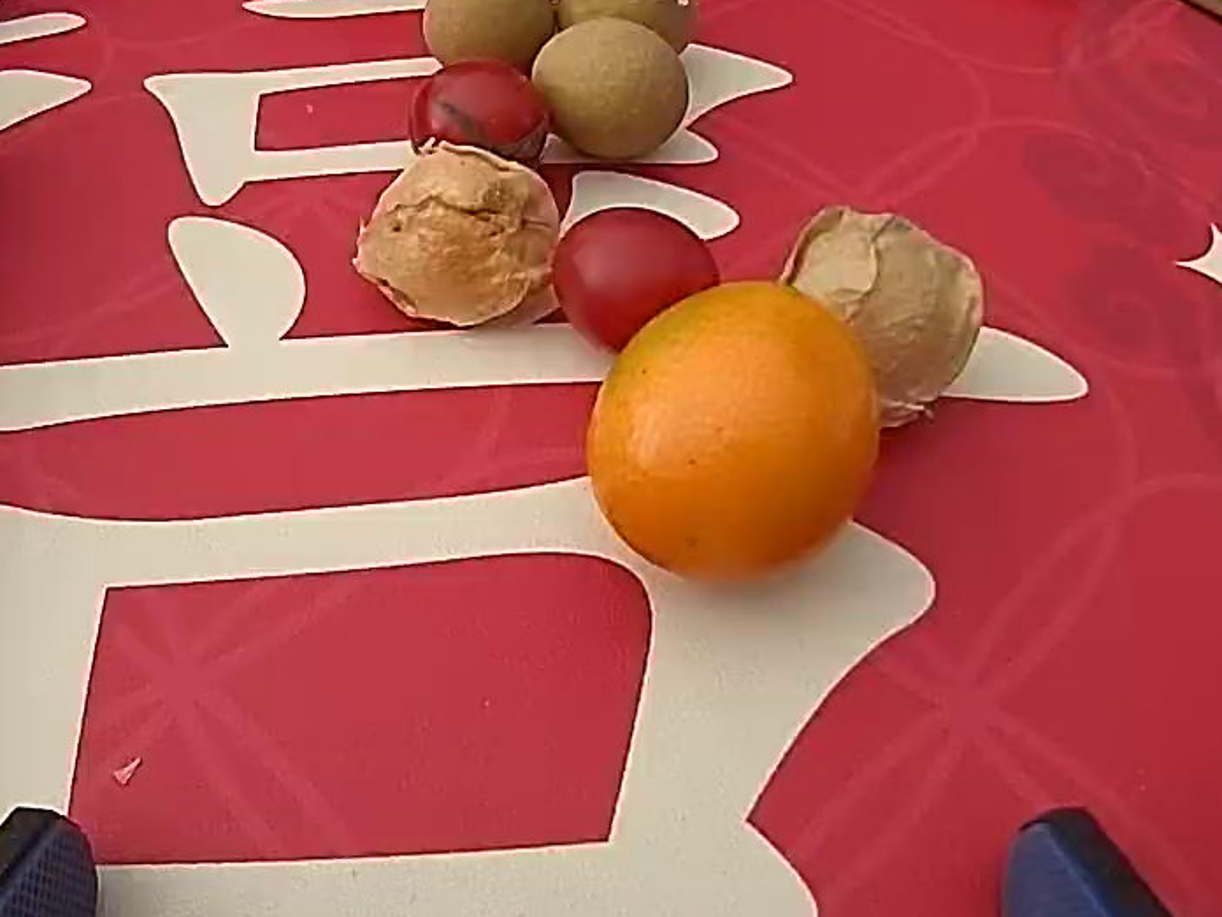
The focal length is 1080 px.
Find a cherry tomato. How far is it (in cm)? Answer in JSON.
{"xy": [625, 264], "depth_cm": 14.3}
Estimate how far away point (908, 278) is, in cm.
13.3
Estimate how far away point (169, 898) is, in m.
0.109
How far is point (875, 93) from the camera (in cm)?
20.1
